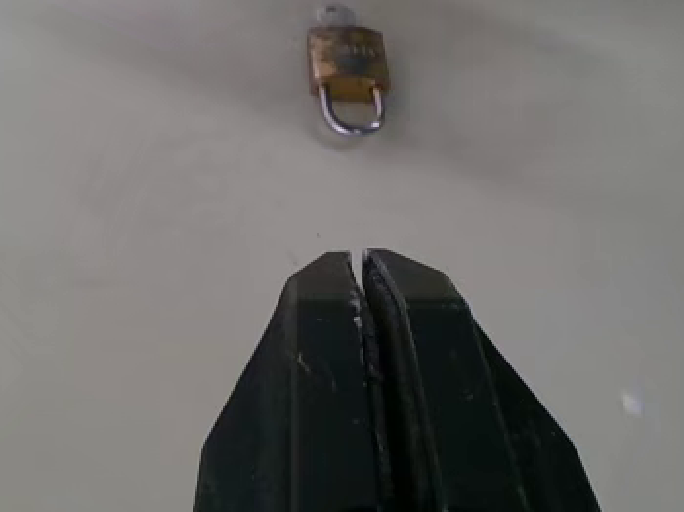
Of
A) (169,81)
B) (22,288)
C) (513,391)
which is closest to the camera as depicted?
(513,391)

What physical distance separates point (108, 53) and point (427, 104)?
0.10 m

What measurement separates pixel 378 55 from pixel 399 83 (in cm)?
1.1

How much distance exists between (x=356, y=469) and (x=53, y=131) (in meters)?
0.16

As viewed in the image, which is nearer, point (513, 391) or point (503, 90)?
point (513, 391)

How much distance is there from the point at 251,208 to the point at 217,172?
0.047 ft

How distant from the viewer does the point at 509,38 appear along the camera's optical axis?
255mm

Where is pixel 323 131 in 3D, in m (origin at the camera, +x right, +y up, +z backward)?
(-0.005, 0.035, -0.217)

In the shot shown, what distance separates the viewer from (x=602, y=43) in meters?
0.26

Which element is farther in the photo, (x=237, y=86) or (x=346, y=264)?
(x=237, y=86)

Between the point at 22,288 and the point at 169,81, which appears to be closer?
the point at 22,288

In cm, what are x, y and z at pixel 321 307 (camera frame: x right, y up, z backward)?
(-0.2, -0.5, -7.7)

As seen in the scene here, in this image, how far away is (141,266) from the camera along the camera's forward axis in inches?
7.12

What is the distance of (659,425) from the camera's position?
182 millimetres

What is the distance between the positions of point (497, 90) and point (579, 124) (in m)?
0.03

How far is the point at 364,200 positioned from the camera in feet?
0.68

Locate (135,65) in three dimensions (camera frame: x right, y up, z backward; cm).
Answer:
(-6.0, 5.6, -21.8)

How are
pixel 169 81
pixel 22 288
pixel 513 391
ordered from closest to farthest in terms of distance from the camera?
pixel 513 391
pixel 22 288
pixel 169 81

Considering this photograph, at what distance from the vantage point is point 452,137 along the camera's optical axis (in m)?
0.22

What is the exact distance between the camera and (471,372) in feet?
0.23

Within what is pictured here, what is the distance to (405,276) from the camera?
0.270ft

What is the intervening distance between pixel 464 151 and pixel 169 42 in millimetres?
94

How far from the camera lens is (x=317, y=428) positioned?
0.215 ft
